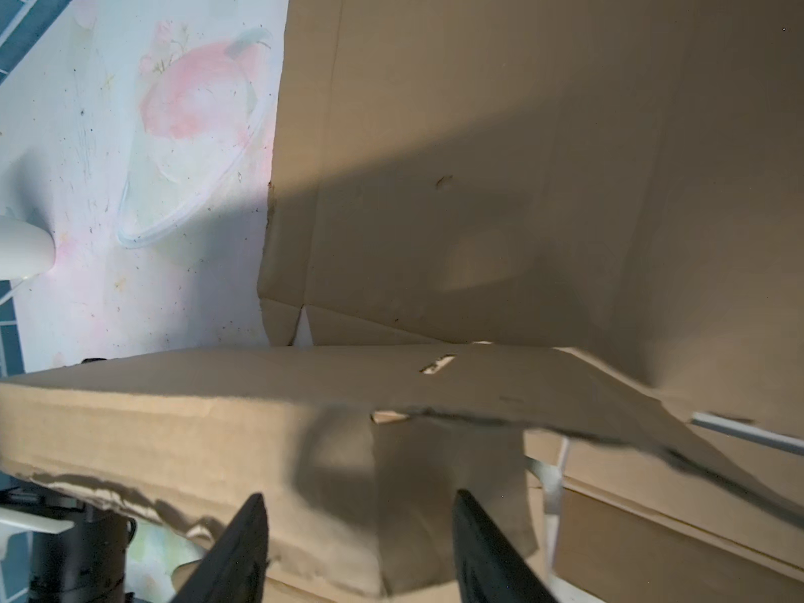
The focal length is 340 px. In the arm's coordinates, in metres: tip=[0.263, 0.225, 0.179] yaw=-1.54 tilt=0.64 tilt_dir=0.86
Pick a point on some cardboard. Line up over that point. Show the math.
Cardboard: at (549, 174)
Spot straight below the gripper: (354, 507)
Gap right in the image: about 0.049 m
Gap up in the image: about 0.125 m
Image right, in the arm's axes = (cos(yaw), sin(yaw)) = (cos(-1.54), sin(-1.54)) = (0.031, -1.000)
Image up, in the arm's axes = (-sin(yaw), cos(yaw)) = (1.000, 0.031)
Move = gap right * image right + gap up * image up = 0.049 * (0.031, -1.000) + 0.125 * (1.000, 0.031) = (0.127, -0.045) m
Target = tip + move = (0.263, 0.225) + (0.127, -0.045) = (0.390, 0.180) m
Distance to move = sqrt(0.127^2 + (-0.045)^2) = 0.135 m
Lined up before moving (within 0.02 m)? 0.135 >= 0.02, so no
